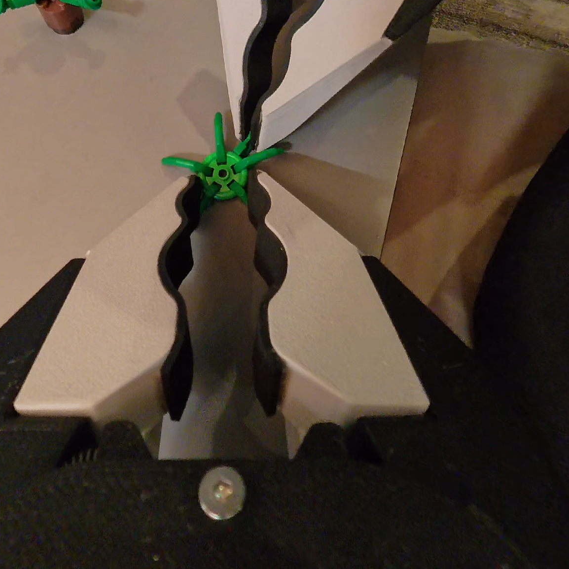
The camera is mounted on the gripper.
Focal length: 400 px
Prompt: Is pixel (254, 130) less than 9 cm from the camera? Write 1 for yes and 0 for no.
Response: 0

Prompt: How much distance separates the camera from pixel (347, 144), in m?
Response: The depth is 0.158 m.

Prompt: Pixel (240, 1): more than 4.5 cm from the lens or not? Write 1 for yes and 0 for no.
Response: 1

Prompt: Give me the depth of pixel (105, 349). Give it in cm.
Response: 7.2 cm, roughly.

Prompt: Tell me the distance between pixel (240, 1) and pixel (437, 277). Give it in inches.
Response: My estimate is 4.9 in.

